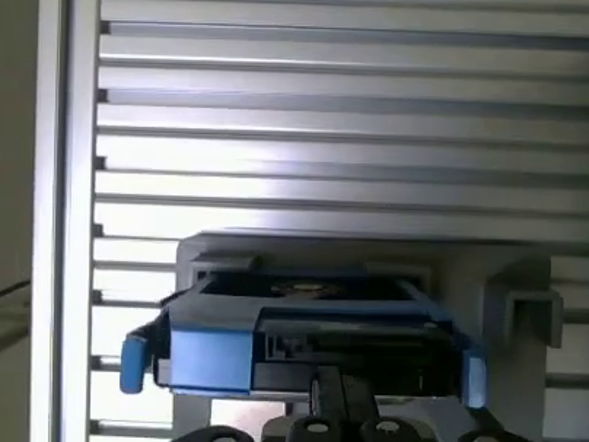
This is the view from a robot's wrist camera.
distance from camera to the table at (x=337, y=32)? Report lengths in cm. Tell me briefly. Relative to the camera, the table at (x=337, y=32) sits at a depth of 33.0 centimeters.
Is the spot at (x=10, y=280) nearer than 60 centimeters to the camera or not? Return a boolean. false
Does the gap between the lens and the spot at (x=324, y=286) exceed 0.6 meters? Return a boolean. false
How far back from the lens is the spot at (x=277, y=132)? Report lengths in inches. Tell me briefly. The spot at (x=277, y=132) is at a depth of 13.2 inches.
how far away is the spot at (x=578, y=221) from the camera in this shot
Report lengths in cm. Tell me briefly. Measured from the camera, the spot at (x=578, y=221) is 33.1 centimeters away.
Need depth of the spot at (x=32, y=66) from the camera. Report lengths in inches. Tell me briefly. Seen from the camera, the spot at (x=32, y=66) lies at a depth of 44.8 inches.
